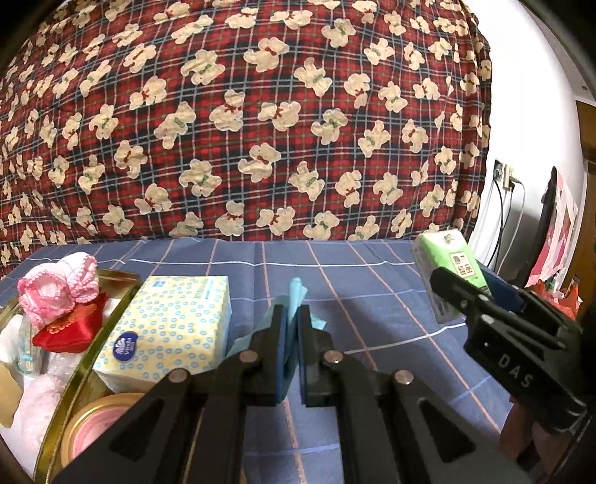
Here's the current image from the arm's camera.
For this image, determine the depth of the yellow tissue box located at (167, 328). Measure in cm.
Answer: 14.5
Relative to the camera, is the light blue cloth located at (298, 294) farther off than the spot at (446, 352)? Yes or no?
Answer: no
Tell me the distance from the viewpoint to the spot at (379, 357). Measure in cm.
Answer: 20.1
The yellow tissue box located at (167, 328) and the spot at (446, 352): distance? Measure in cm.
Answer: 28.0
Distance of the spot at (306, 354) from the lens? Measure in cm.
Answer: 8.0
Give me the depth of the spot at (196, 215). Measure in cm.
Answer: 40.1
